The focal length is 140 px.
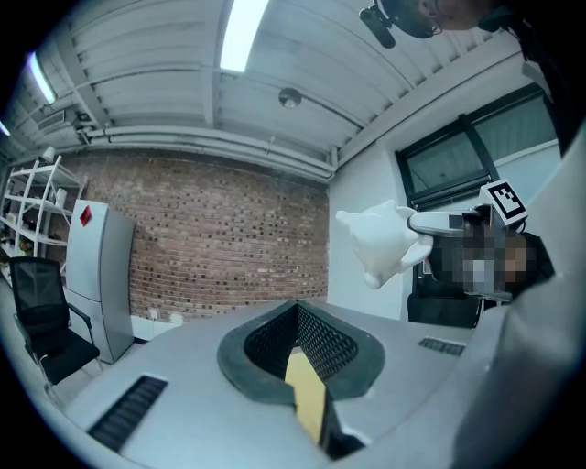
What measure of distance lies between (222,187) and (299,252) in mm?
1297

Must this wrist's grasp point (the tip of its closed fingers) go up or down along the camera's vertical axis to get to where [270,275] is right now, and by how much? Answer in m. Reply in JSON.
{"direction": "down", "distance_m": 0.464}

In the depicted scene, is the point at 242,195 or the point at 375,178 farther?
the point at 242,195

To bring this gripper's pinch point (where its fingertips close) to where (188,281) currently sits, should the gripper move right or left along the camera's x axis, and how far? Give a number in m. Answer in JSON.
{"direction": "left", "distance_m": 1.156}

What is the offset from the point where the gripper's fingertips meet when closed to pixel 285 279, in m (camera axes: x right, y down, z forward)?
(-0.121, 0.544, 1.596)

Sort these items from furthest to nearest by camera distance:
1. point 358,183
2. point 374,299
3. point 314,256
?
point 314,256, point 358,183, point 374,299

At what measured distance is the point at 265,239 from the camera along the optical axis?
1678 mm

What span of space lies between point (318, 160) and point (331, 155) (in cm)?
34.6

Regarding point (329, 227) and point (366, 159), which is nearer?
point (366, 159)

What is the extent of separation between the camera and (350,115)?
4.123ft

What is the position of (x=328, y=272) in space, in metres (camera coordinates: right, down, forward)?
(0.511, 0.591, 1.991)

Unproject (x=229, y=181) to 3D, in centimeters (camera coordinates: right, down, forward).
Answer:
(-81.4, -64.7, 158.9)

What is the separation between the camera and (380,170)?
1.327 meters

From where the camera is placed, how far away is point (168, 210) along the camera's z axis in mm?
1247

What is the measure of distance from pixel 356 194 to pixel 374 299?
1259 millimetres

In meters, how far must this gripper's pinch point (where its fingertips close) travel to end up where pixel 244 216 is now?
1.642

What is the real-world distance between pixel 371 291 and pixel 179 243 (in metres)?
2.132

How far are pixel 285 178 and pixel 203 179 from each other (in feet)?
3.594

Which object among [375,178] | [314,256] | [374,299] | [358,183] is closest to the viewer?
[374,299]

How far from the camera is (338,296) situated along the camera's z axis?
1.723m

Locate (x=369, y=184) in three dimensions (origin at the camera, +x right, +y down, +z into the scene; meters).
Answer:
(0.892, -0.576, 1.471)

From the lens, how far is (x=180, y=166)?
1.346m

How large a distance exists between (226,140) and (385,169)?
70.75 inches

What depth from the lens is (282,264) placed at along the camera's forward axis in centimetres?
172.2

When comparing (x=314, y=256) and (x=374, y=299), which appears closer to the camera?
(x=374, y=299)

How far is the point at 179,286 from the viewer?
3.907ft

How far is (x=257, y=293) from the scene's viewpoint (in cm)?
153.7
